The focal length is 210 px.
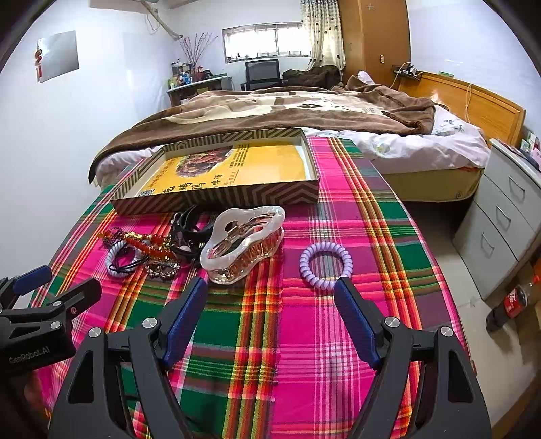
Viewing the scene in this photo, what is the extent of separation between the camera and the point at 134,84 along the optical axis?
1.358 metres

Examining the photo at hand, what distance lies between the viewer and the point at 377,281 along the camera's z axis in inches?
6.68

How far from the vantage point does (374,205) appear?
0.814ft

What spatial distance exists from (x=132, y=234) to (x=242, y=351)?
0.652 feet

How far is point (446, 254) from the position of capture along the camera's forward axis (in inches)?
27.25

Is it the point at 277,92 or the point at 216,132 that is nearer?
the point at 216,132

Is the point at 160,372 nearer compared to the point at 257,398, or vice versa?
the point at 160,372

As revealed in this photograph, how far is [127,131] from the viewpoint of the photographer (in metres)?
0.722

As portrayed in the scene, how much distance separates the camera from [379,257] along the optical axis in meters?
0.189

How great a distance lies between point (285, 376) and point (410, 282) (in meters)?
0.141

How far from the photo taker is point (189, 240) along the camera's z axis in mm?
216

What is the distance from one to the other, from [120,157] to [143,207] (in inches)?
22.80

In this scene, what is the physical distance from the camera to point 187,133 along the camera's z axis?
707 mm

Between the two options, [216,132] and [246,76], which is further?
[246,76]

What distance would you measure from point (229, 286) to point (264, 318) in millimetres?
46

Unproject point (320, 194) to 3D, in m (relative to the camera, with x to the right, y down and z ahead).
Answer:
(0.071, -0.045, 0.278)

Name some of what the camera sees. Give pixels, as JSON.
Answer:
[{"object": "lilac coiled hair tie", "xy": [326, 265]}]

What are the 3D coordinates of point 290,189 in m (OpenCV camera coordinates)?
(0.026, -0.044, 0.246)
